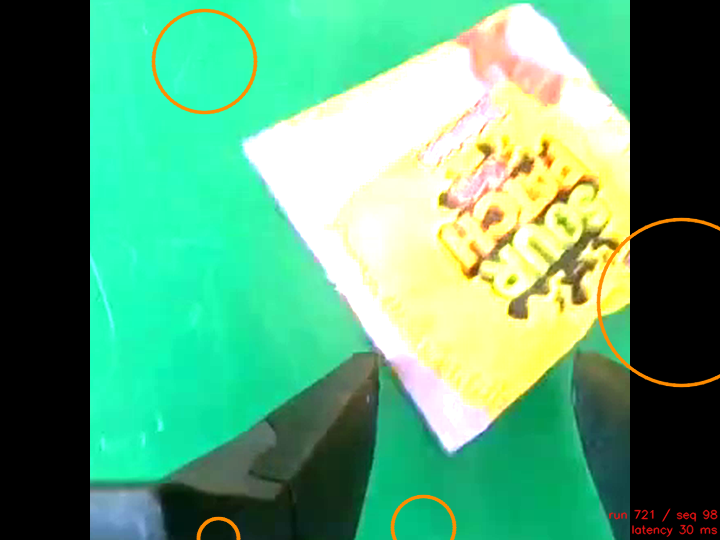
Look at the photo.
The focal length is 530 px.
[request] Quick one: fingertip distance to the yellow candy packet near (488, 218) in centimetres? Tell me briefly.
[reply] 3.4 cm in a straight line.
